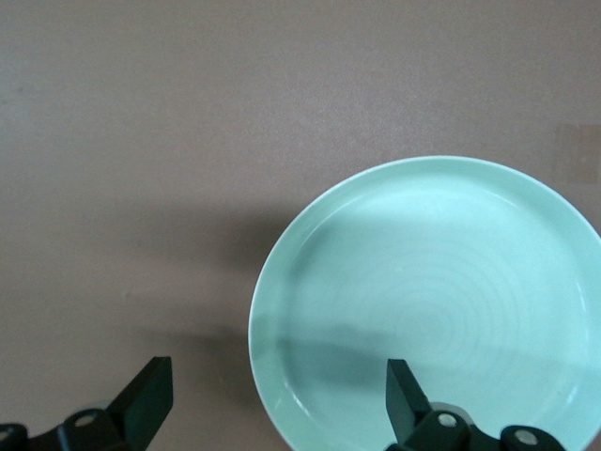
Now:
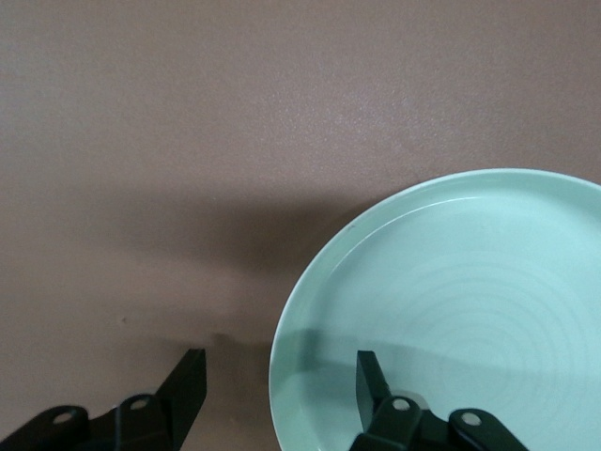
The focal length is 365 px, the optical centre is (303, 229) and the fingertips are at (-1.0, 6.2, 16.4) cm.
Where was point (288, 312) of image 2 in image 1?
[257, 299]
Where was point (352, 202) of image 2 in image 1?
[315, 189]
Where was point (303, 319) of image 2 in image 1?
[272, 303]
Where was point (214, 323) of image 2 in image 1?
[204, 316]
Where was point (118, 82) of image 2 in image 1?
[120, 93]
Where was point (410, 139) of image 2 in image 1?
[363, 135]
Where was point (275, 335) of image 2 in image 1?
[249, 316]
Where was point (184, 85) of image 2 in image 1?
[175, 95]
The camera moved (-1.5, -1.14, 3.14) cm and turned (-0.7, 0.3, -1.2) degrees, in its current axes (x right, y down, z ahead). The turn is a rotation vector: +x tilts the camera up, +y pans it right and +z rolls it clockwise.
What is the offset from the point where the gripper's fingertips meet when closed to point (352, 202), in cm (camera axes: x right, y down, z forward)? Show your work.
Same point in image 1: (315, 189)
Lens distortion: small
Without the rotation = (315, 189) rotated by (0.7, -0.3, 1.2) degrees = (314, 185)
Shift in x = 314 - 352 = -38 px
Pixels from centre = 314 - 303 = 11 px
Depth = (focal length · move right - pixels from centre · move ahead) / shift = (365 · (-1.5) - 11 · 3.14) / (-38) = (-547.5 - 34.54) / (-38) = -582.04 / (-38) = 15.3 cm
Right of the camera = (x - centre x) · depth / focal length = (352 - 303) · 15.3 / 365 = 2.1 cm
Down from the camera = (y - centre y) · depth / focal length = (202 - 229) · 15.3 / 365 = -1.1 cm
Offset = (right, down, depth) - fingertips = (2.1, -1.1, 15.3) - (-1.0, 6.2, 16.4) = (3.1, -7.3, -1.1) cm
Would closing now pinch that exact spot? no
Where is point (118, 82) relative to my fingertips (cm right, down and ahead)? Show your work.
Same point in image 1: (120, 93)
Lens distortion: small
Without the rotation = (120, 93) rotated by (0.7, -0.3, 1.2) degrees = (120, 84)
Shift in x = 120 - 118 = 2 px, too small to triangulate
Depth by eye ≈ 15.9 cm
Right of the camera = (x - centre x) · depth / focal length = (118 - 303) · 15.9 / 365 = -8.1 cm
Down from the camera = (y - centre y) · depth / focal length = (82 - 229) · 15.9 / 365 = -6.4 cm
Offset = (right, down, depth) - fingertips = (-8.1, -6.4, 15.9) - (-1.0, 6.2, 16.4) = (-7.1, -12.6, -0.5) cm
Would closing now pinch that exact spot? no
